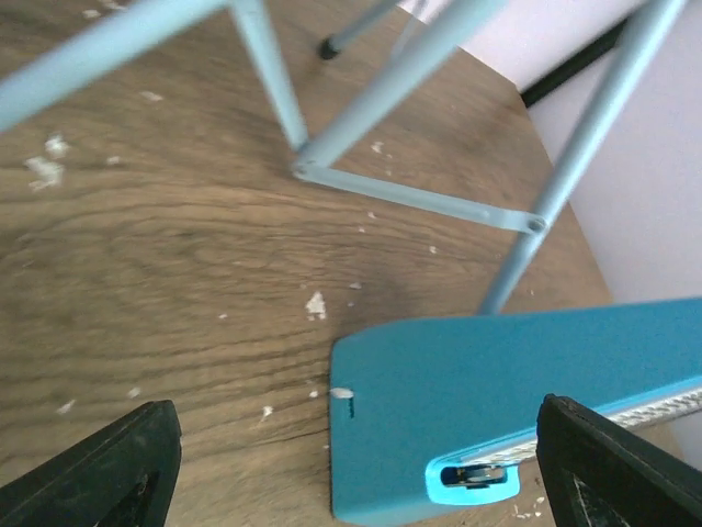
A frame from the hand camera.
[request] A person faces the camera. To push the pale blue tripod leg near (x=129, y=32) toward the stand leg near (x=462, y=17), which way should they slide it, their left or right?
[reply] left
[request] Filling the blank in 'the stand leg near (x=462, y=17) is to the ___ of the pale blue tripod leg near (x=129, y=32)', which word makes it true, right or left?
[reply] right
